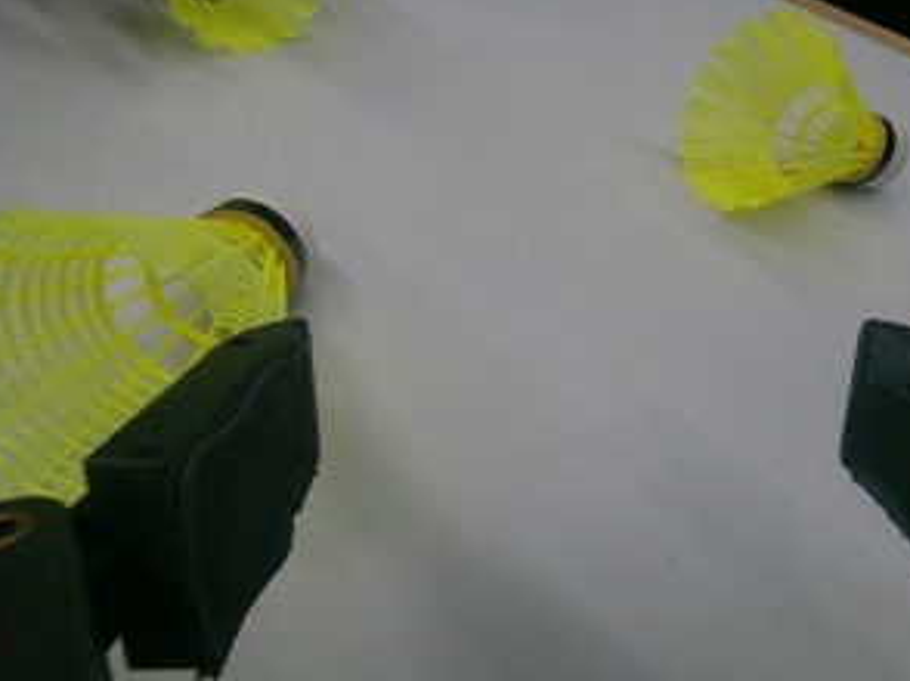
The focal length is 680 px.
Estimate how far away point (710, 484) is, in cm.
15.4
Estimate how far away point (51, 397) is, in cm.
12.7
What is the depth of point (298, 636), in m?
0.117
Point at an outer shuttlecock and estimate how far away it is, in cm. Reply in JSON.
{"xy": [784, 134], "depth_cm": 24.9}
